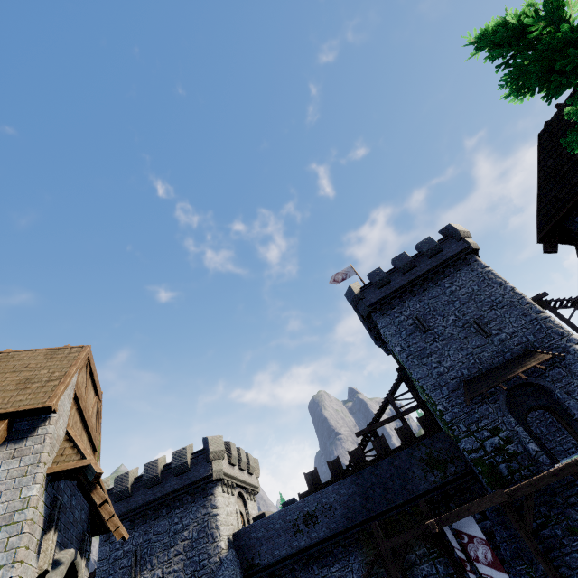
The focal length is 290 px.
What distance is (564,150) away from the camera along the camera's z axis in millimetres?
8078

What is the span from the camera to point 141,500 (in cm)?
2295

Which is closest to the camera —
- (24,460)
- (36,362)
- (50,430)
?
(24,460)

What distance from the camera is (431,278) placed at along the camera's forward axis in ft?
80.0

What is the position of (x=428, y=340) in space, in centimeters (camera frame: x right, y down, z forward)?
(1069, 398, 2214)

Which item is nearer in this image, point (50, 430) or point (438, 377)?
point (50, 430)

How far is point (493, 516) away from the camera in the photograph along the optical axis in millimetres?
15477

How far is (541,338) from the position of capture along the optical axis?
19.0 metres

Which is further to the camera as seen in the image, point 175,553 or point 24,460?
point 175,553

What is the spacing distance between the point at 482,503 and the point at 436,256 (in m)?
17.5

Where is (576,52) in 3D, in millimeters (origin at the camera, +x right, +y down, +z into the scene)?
(4502, -3696, 4523)

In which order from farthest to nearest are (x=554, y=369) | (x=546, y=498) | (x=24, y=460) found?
1. (x=554, y=369)
2. (x=546, y=498)
3. (x=24, y=460)

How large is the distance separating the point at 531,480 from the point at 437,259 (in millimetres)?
16033

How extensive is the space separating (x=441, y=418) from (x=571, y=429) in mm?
6752

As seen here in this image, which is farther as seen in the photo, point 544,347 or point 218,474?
point 218,474

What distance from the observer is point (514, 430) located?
56.6ft

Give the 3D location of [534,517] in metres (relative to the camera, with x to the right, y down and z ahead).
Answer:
(12.57, 11.69, 14.81)

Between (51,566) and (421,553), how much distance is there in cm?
2060

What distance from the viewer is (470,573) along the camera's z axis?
1320 cm

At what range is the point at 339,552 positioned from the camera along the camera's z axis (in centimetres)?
1939

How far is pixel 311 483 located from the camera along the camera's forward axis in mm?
22703

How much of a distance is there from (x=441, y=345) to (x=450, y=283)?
18.0 feet

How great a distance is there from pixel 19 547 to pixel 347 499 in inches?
817
